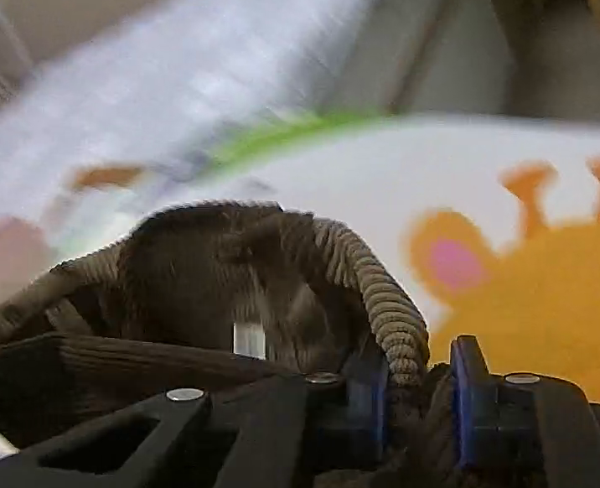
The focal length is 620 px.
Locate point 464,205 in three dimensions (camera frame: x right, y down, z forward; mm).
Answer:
(89, -21, 332)

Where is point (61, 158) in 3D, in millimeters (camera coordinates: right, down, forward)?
(-378, -126, 932)

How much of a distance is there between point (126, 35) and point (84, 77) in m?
0.180

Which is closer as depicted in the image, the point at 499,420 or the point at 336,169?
the point at 499,420

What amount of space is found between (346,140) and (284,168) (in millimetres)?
50

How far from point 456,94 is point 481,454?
3.602 feet

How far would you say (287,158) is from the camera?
0.461 meters

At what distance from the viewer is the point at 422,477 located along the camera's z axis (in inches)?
4.36

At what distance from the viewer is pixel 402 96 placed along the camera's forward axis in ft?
3.094

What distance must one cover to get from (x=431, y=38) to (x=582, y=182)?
826 millimetres

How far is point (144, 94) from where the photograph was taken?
0.927 meters

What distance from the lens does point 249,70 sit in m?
0.743

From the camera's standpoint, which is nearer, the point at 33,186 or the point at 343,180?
the point at 343,180

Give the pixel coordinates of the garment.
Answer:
(210,297)

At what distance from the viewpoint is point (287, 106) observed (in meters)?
0.681

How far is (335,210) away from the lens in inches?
15.52

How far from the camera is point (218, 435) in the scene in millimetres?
85

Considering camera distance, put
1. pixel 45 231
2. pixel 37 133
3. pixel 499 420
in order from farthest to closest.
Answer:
1. pixel 37 133
2. pixel 45 231
3. pixel 499 420
